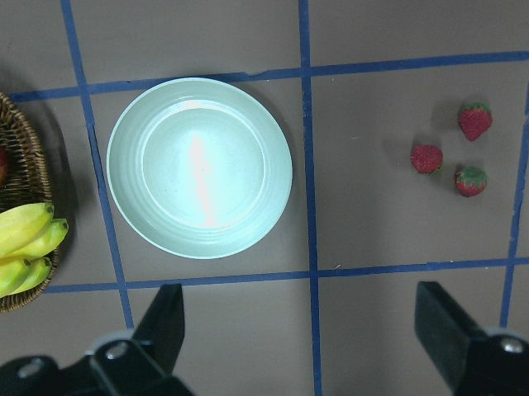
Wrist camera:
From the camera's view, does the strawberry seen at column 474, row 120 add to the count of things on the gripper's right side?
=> Yes
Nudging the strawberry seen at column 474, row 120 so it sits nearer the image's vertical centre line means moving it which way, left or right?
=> Left
